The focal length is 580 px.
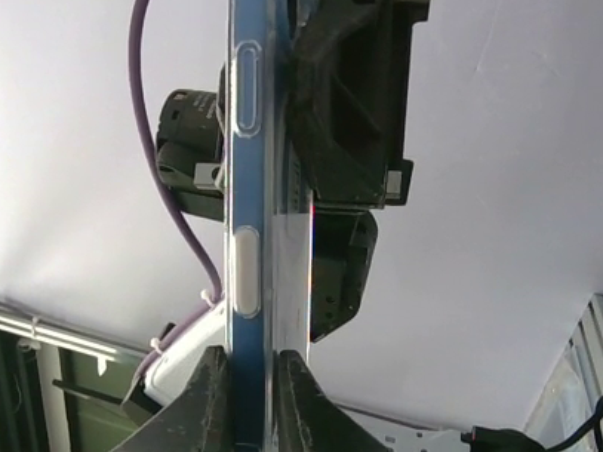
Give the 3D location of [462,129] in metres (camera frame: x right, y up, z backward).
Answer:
(0.180, 0.106, -0.677)

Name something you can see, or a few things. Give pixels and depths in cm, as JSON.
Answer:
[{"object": "translucent blue-edged case", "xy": [248, 145], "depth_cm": 12.7}]

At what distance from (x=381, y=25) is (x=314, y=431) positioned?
0.551ft

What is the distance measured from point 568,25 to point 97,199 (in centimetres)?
63.0

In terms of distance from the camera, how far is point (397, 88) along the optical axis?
9.24 inches

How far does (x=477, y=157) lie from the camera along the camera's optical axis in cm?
68.8

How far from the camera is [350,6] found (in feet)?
0.650

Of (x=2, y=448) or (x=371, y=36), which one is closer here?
(x=371, y=36)

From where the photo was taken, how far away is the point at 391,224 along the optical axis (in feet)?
2.469

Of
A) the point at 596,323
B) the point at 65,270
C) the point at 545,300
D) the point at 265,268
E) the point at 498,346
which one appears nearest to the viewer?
the point at 265,268

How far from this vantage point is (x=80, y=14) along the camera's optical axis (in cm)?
72.2

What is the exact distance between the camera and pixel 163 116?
310mm

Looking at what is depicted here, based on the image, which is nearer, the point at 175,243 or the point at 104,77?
the point at 104,77

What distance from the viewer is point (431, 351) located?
0.826 m

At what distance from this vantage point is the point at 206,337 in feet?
1.359

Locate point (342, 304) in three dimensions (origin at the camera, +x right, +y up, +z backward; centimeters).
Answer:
(2.4, -4.6, -33.8)

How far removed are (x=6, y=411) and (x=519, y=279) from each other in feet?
11.283

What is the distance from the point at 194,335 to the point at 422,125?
0.392 meters
